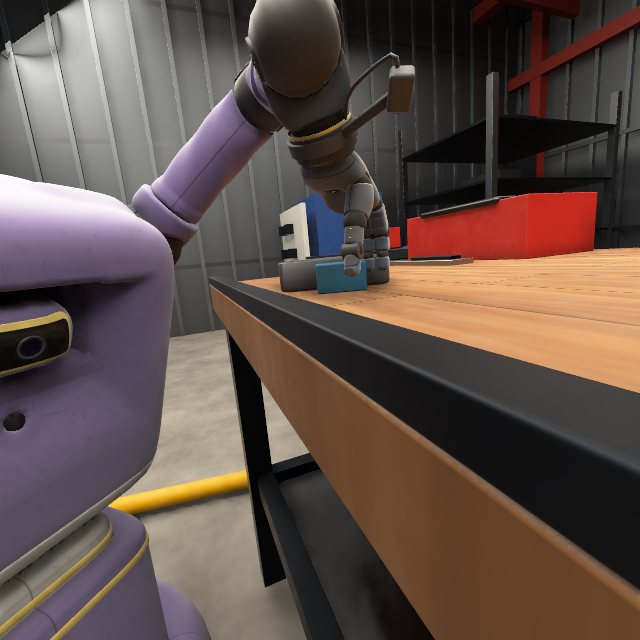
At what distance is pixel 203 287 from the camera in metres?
4.49

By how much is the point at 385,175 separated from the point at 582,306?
5.59m

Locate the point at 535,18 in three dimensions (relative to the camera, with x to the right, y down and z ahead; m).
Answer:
(3.408, -4.769, 5.275)

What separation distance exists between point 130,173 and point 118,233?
14.657 feet

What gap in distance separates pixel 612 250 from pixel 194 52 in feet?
16.54

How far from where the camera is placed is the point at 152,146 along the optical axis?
400.5 centimetres

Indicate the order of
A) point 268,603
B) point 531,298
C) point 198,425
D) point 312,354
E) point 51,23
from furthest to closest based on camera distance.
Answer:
point 51,23 → point 198,425 → point 268,603 → point 531,298 → point 312,354

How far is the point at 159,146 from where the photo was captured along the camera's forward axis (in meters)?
4.07

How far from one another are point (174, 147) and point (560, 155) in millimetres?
5908

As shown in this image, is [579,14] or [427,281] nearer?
[427,281]

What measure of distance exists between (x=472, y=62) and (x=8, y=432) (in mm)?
7312

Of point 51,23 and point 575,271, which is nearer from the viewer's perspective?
point 575,271

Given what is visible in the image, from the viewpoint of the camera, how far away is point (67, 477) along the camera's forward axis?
0.41 meters

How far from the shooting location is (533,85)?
17.898 ft

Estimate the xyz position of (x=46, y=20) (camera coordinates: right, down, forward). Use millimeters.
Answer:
(-2864, -3136, 3492)

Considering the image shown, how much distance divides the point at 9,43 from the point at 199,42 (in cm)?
191.0

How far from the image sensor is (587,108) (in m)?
5.01

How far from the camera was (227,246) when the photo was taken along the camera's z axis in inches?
178.29

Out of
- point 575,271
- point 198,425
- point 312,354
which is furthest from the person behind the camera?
point 198,425

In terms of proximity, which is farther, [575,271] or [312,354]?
[575,271]

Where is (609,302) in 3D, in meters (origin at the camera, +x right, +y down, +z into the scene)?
(0.189, -0.011, 0.217)

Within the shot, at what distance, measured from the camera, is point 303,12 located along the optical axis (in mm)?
227

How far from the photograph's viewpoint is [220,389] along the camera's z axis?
2455mm
